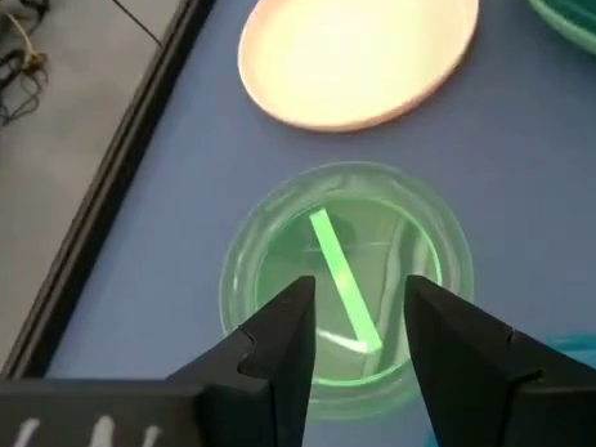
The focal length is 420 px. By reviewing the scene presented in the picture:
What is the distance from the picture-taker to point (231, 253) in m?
0.30

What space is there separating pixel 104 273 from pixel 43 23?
2.62 meters

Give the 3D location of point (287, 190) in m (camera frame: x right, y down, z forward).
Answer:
(-0.007, -0.024, 0.305)

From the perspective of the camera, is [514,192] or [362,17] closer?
[514,192]

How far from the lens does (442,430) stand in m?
0.08

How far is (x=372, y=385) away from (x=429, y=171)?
0.454ft

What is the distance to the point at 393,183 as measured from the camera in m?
0.28

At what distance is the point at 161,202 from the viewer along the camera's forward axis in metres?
0.34

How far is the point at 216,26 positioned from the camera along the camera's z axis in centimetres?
40.5

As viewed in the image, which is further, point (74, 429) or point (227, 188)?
point (227, 188)

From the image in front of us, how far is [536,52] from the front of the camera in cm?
27.4

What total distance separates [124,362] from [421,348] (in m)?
0.27

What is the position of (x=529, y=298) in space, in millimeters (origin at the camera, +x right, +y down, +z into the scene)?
(127, 41, 220)

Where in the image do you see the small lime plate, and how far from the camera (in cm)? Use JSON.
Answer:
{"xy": [281, 269], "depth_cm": 28.2}

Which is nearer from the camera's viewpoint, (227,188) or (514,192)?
(514,192)

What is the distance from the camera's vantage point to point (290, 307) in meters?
0.08

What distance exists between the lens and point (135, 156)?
368mm

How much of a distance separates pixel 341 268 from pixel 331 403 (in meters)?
0.08
